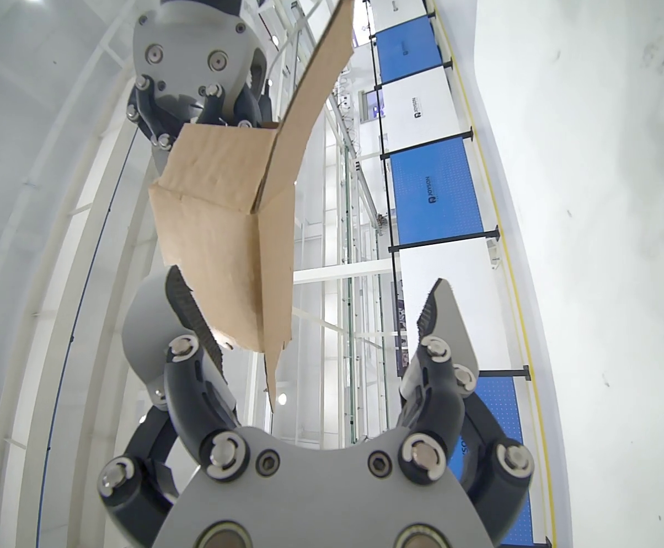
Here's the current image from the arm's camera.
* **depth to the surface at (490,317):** 8 feet.
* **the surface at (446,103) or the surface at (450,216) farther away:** The surface at (446,103).
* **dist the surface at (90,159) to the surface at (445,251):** 22 feet.
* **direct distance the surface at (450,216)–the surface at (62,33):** 26 feet.
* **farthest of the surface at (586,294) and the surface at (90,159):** The surface at (90,159).
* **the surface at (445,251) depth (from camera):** 9 feet.
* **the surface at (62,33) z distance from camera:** 15 feet.
